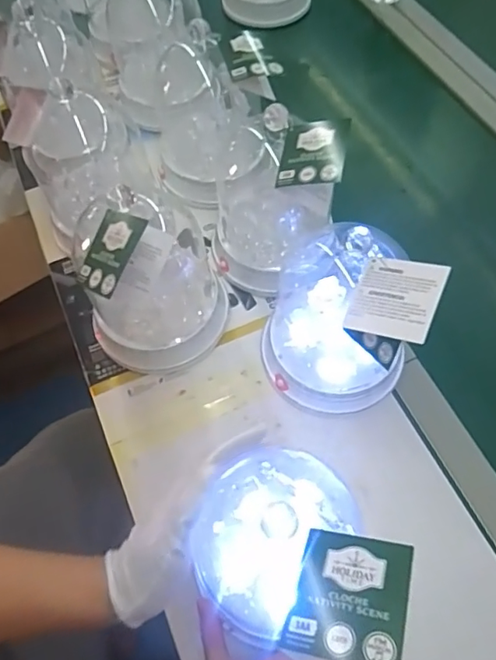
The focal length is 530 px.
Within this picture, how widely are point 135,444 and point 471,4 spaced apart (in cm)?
116.2

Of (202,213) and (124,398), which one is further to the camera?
(202,213)

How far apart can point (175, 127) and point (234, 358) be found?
35.9cm

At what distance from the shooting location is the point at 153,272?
0.465 metres

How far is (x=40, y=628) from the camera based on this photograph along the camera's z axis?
373mm

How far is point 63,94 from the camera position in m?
0.523

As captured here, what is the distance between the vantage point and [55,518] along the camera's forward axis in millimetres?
595

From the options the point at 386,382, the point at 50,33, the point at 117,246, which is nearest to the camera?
the point at 117,246

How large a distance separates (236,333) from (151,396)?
11.8 cm

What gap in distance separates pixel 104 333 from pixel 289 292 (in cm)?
20.9

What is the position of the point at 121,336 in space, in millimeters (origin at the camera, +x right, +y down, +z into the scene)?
(-136, 6, 576)

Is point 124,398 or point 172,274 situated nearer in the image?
point 172,274

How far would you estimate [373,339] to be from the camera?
42.1 centimetres

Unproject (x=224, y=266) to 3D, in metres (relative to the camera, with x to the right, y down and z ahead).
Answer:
(-0.028, -0.078, 0.641)

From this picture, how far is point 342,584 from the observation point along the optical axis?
309 millimetres

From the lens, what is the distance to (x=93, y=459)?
2.114ft

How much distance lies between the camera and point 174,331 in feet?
1.874

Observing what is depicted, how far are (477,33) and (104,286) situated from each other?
111.8 centimetres

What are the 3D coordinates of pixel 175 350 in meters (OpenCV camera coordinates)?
(-0.079, 0.021, 0.588)

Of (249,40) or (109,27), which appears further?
(109,27)

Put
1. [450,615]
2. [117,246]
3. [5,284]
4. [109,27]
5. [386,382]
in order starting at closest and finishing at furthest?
1. [117,246]
2. [450,615]
3. [386,382]
4. [109,27]
5. [5,284]

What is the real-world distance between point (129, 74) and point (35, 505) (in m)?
0.605

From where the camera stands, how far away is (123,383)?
23.33 inches
